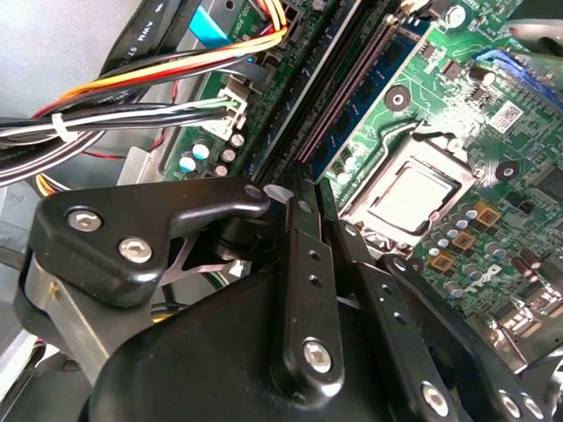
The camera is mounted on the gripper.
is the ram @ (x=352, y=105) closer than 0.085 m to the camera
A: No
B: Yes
A
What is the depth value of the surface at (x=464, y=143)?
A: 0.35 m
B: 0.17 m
B
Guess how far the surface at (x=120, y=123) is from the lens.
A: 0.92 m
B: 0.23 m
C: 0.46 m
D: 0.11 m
D
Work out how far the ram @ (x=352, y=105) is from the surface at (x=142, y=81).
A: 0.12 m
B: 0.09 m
B
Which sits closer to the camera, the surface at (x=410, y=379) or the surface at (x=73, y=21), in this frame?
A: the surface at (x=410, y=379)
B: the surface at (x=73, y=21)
A
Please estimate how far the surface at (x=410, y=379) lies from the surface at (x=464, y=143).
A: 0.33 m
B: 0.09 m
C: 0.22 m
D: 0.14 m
D
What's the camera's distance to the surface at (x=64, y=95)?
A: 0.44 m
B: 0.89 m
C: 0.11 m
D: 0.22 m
C
